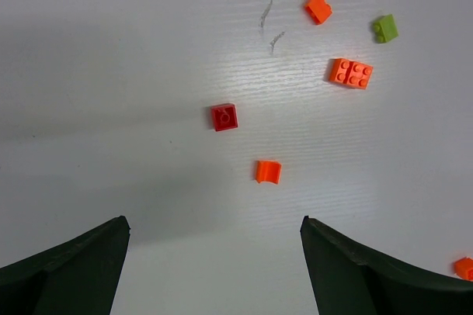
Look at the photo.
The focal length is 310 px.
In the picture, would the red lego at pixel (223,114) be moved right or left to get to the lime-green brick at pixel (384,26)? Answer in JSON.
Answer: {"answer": "right"}
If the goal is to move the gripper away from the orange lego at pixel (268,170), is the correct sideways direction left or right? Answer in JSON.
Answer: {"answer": "left"}
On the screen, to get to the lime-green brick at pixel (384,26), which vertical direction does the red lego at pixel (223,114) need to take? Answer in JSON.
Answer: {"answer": "up"}
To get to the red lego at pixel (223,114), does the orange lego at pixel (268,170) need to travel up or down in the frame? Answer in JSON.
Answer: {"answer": "up"}
